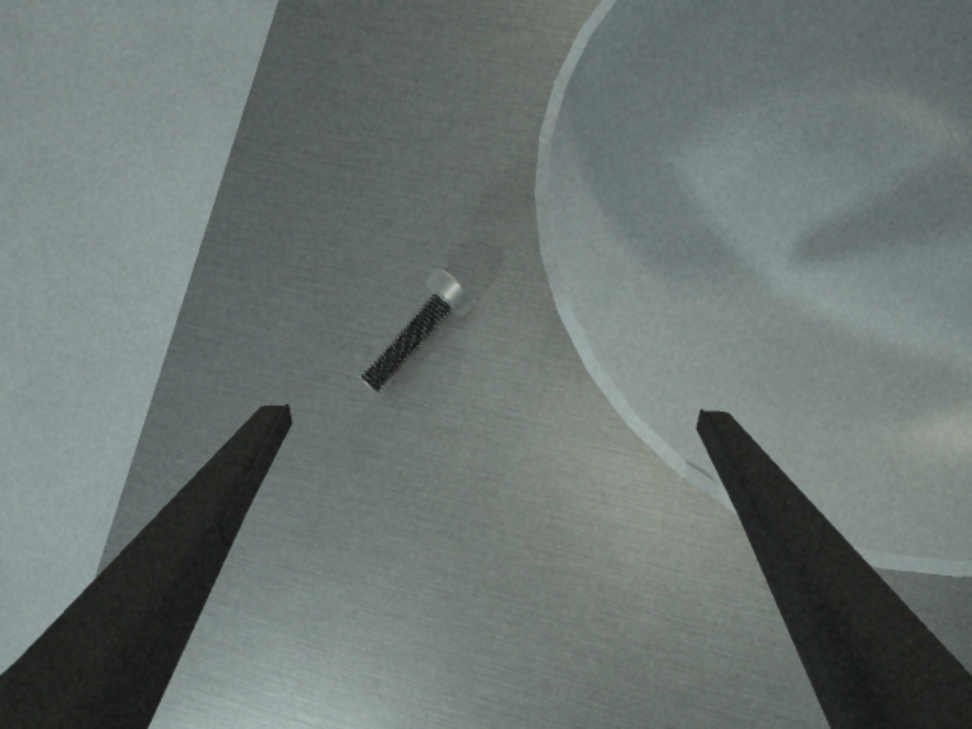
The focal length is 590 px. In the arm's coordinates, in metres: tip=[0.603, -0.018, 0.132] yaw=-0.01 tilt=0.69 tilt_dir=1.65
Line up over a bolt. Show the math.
Bolt: pixel (421, 325)
Going straight down, the gripper lands at: (505, 429)
Offset right in the picture ≈ -0.024 m
Offset up in the picture ≈ 0.030 m
Picture right, in the arm's axes = (cos(yaw), sin(yaw)) = (cos(-0.01), sin(-0.01)) = (1.000, -0.010)
Picture up, in the arm's axes = (-sin(yaw), cos(yaw)) = (0.010, 1.000)
Move = offset right · picture right + offset up · picture up = -0.024 · (1.000, -0.010) + 0.030 · (0.010, 1.000) = (-0.024, 0.030) m
New position = tip + move = (0.603, -0.018) + (-0.024, 0.030) = (0.579, 0.012) m
Length of the move = √((-0.024)² + 0.030²) = 0.038 m
Lined up before moving (within 0.02 m)? 0.038 ≥ 0.02, so no
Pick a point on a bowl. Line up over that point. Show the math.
Bowl: pixel (778, 246)
Going straight down, the gripper lands at: (505, 429)
Offset right in the picture ≈ 0.079 m
Offset up in the picture ≈ 0.054 m
Picture right, in the arm's axes = (cos(yaw), sin(yaw)) = (cos(-0.01), sin(-0.01)) = (1.000, -0.010)
Picture up, in the arm's axes = (-sin(yaw), cos(yaw)) = (0.010, 1.000)
Move = offset right · picture right + offset up · picture up = 0.079 · (1.000, -0.010) + 0.054 · (0.010, 1.000) = (0.080, 0.053) m
New position = tip + move = (0.603, -0.018) + (0.080, 0.053) = (0.683, 0.035) m
Length of the move = √(0.080² + 0.053²) = 0.096 m
Lined up before moving (within 0.02 m)? 0.096 ≥ 0.02, so no
